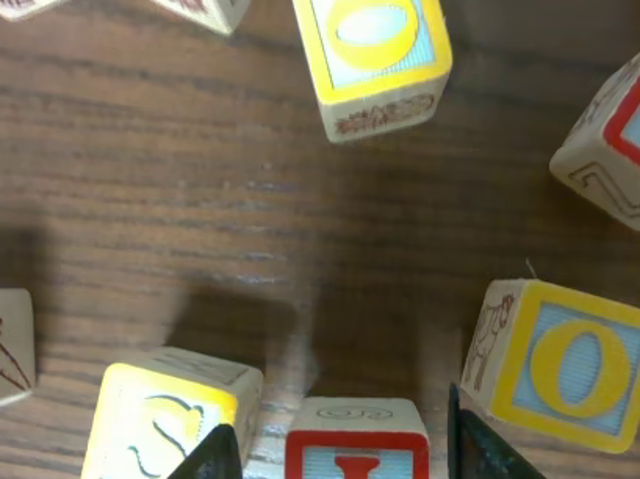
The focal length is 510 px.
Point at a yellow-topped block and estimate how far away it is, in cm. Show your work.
Position in the image: (376, 43)
Opposite edges: (310, 71), (447, 37)
Apparent size = sqrt((447 - 310)**2 + (71 - 37)**2) = 141 px
Physical size ~ 2.9 cm
Depth = focal length * physical size / apparent size = 510 * 2.9 / 141 = 10.5 cm
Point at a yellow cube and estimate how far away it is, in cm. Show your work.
Position in the image: (560, 363)
Opposite edges: (541, 431), (580, 292)
Apparent size = sqrt((580 - 541)**2 + (431 - 292)**2) = 144 px
Physical size ~ 3.0 cm
Depth = focal length * physical size / apparent size = 510 * 3.0 / 144 = 10.6 cm
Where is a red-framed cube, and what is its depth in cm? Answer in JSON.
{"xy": [359, 443], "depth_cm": 10.5}
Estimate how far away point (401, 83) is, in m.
0.106
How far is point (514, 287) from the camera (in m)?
0.111
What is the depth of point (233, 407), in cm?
10.7
